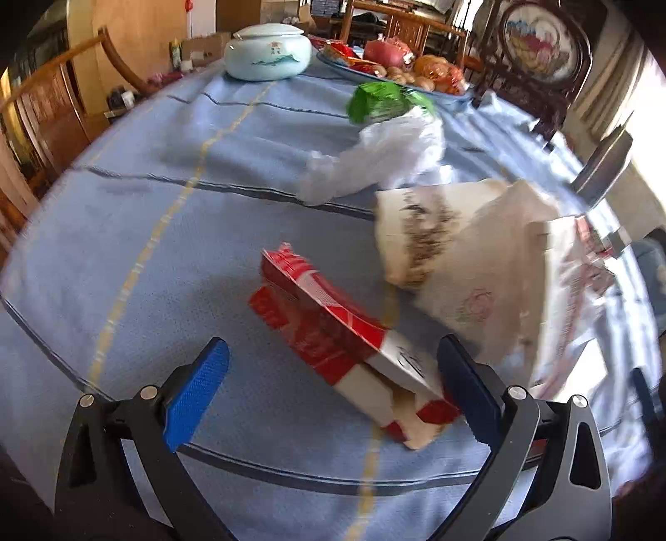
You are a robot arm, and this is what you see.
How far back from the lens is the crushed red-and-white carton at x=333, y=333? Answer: 9.9 cm.
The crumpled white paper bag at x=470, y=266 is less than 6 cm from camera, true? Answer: No.
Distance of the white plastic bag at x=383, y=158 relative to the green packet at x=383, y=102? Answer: 10.4 cm.
